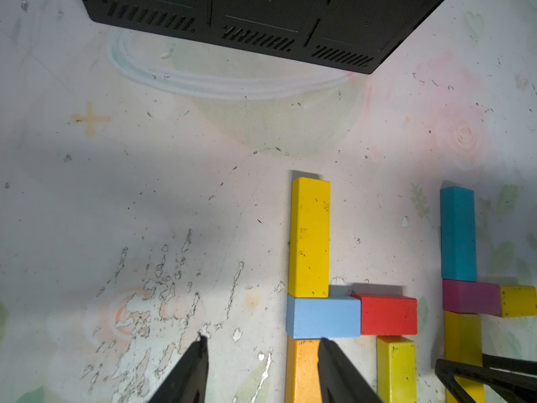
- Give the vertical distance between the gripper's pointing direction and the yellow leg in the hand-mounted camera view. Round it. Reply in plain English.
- In the eye-in-hand camera, the up/down gap between the gripper's aim and the yellow leg is 11 cm down.
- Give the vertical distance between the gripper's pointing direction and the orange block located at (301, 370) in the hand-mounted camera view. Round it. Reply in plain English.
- In the eye-in-hand camera, the up/down gap between the gripper's aim and the orange block located at (301, 370) is 9 cm down.
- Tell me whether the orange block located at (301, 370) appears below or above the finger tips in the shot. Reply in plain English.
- In the shot, the orange block located at (301, 370) is below the finger tips.
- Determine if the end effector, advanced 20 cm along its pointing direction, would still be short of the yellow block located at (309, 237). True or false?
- False
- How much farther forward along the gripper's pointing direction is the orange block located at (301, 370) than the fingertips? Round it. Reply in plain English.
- For the fingertips to be even with the orange block located at (301, 370), the arm must advance 4 cm.
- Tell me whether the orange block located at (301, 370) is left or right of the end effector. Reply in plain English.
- Compared with the jaws, the orange block located at (301, 370) is off to the right.
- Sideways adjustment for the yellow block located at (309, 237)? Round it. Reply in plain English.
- Seen from the wrist camera, the yellow block located at (309, 237) is offset from the fingertips by 4 cm right.
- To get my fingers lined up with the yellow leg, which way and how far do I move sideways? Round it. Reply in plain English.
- To line the gripper up with the yellow leg, it needs to move 11 cm right.
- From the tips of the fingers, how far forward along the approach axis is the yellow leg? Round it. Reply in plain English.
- The forward distance from the fingertips along the gripper's pointing direction to the yellow leg is 5 cm.
